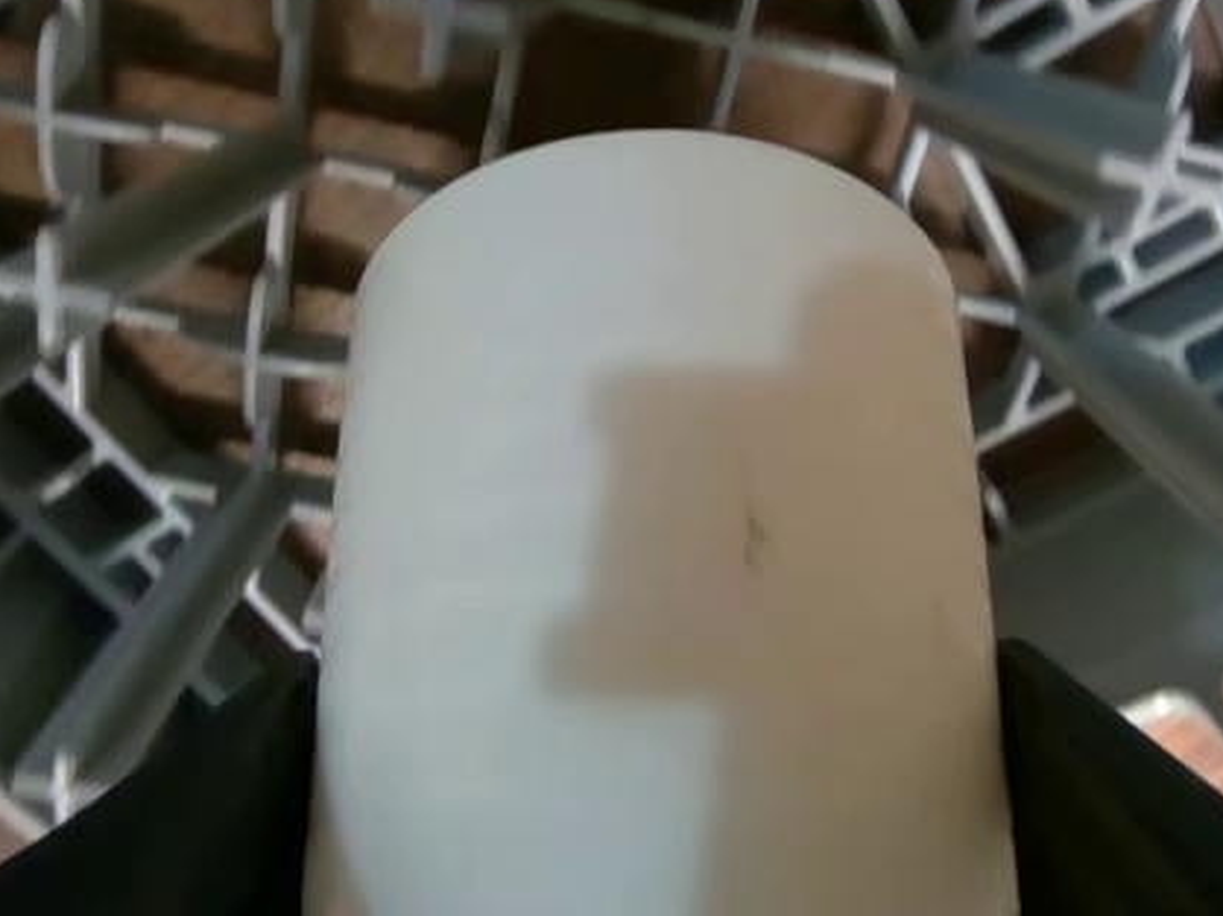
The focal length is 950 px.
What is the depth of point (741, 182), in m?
0.08
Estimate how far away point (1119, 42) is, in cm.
17.2
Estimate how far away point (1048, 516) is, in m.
0.20
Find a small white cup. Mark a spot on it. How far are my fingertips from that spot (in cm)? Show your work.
Where the fingertips would meet: at (635, 734), depth ≈ 9.5 cm
Small white cup: at (662, 537), depth ≈ 7.0 cm
Ahead = object depth − fingertip depth = 7.0 − 9.5 = -2.5 cm
Right of the fingertips ≈ 0.2 cm
Down from the fingertips ≈ -2.4 cm
Straight-line distance = √(ahead² + right² + down²) = √((-2.5)² + 0.2² + (-2.4)²) = 3.5 cm
